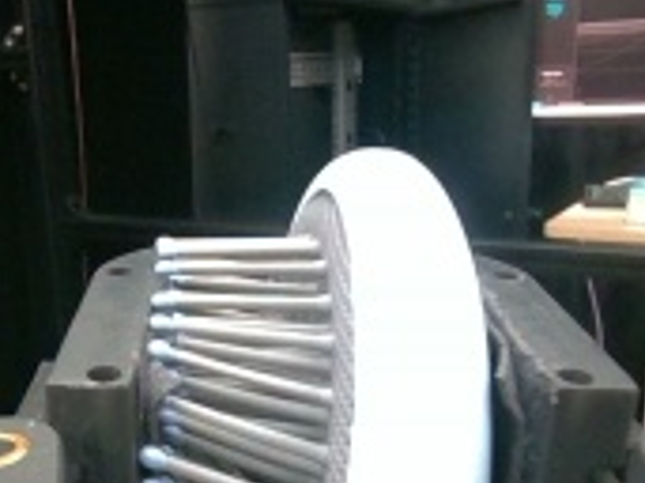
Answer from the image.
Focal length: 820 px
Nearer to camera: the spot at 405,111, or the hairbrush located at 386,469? the hairbrush located at 386,469
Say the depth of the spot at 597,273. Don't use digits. one hundred nine centimetres
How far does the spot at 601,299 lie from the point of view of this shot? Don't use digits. one hundred seventy centimetres
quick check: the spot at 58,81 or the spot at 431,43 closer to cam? the spot at 58,81
